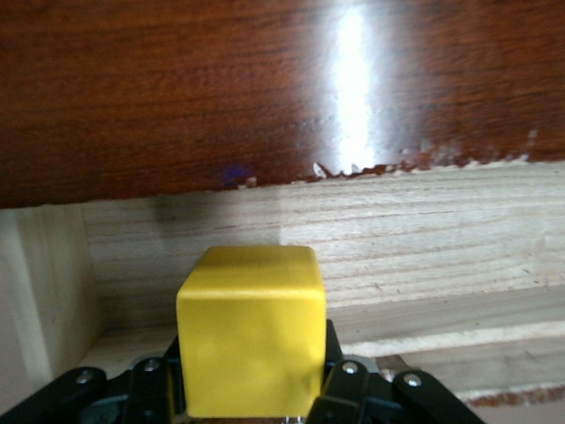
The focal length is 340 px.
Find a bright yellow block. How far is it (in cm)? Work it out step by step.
Pixel: (252, 300)
Edge pixels: (178, 332), (325, 332)
Apparent size = 325 - 178 = 147 px
Actual size ≈ 5.0 cm
Distance = focal length × actual size / apparent size = 340 × 5.0 / 147 = 11.6 cm
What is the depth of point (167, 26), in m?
0.088
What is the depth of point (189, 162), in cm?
9.6
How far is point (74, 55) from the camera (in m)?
0.088
